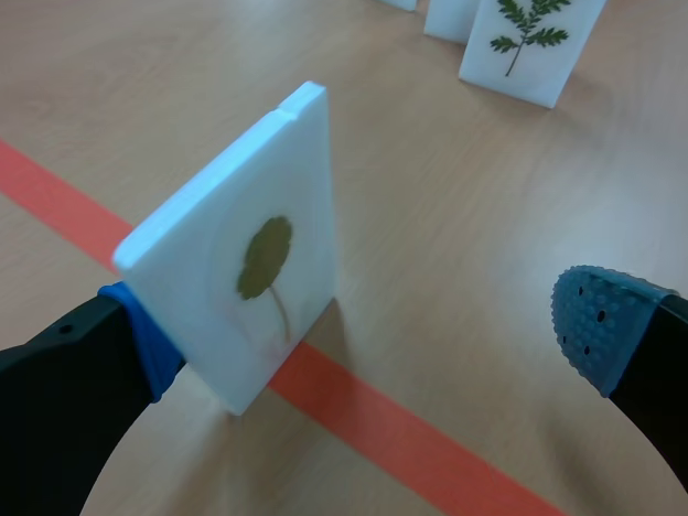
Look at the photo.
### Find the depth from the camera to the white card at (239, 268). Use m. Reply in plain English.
From the lens, the white card at (239, 268) is about 0.097 m away.

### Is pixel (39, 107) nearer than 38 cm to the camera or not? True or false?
true

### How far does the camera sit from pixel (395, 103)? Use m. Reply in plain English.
In camera coordinates, pixel (395, 103) has a depth of 0.238 m.

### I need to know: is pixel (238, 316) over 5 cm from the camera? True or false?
true

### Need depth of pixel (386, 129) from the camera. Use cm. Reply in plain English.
The camera is separated from pixel (386, 129) by 22.3 cm.

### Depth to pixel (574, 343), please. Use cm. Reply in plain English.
From where the picture was taken, pixel (574, 343) is about 10.0 cm away.

